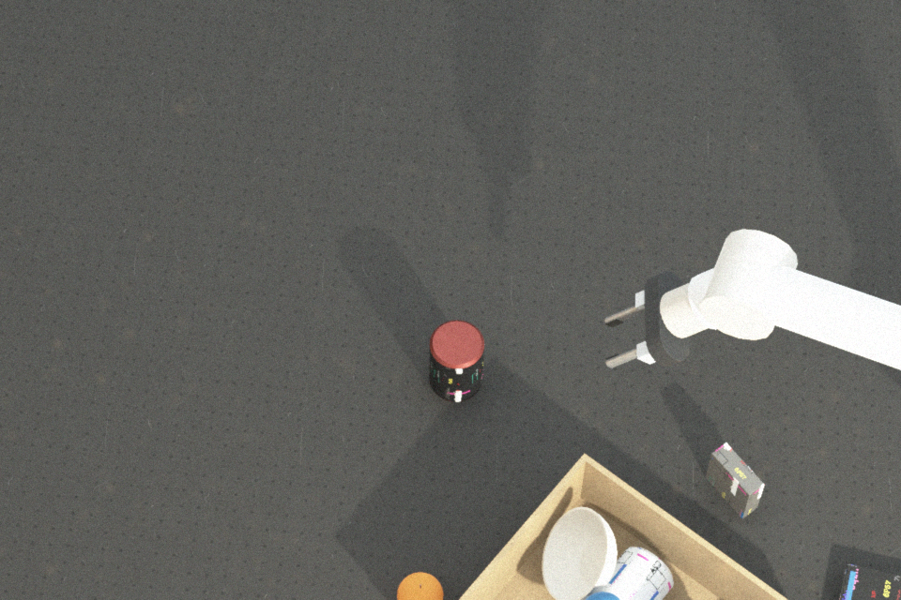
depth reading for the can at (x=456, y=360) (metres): 3.35
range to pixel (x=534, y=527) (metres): 3.25
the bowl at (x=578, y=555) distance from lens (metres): 3.29
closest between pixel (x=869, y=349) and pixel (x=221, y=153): pixel (x=869, y=349)
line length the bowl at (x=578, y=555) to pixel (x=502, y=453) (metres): 0.20
